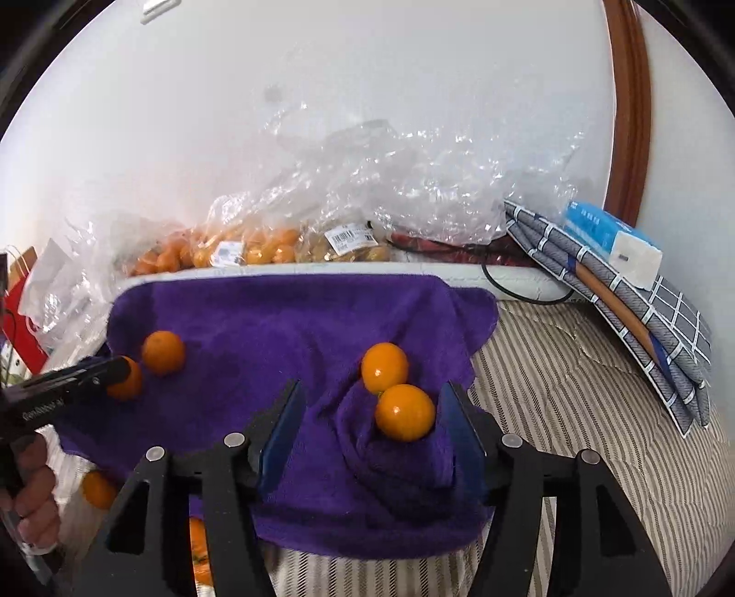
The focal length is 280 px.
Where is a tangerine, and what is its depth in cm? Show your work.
Position in the image: (404, 411)
Endpoints: (377, 404), (434, 422)
Apparent span = √((434 − 377)² + (422 − 404)²) = 60 px
Physical span ≈ 3.3 cm
Depth = focal length × physical span ÷ apparent span = 280 × 3.3 ÷ 60 = 15.4 cm
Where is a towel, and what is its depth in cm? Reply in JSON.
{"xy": [356, 492], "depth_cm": 13.2}
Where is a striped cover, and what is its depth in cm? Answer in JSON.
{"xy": [557, 380], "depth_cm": 19.1}
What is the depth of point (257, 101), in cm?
29.4
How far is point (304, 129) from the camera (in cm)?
32.5
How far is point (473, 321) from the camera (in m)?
0.226
